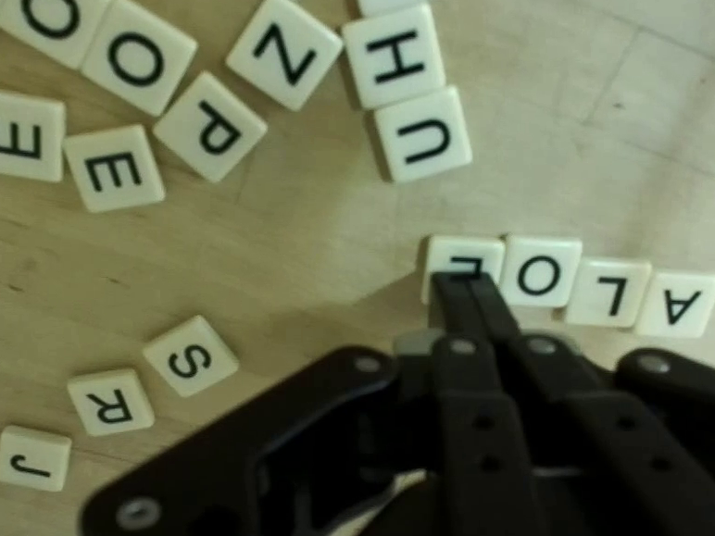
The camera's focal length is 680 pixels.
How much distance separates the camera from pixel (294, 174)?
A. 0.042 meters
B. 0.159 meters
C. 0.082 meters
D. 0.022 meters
B
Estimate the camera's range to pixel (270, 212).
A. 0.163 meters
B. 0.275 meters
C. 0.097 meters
A
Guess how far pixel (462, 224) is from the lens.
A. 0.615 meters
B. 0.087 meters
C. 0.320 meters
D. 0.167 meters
D
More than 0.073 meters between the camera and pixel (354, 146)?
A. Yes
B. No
A
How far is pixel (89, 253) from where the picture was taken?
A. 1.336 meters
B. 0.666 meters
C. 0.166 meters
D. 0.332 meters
C
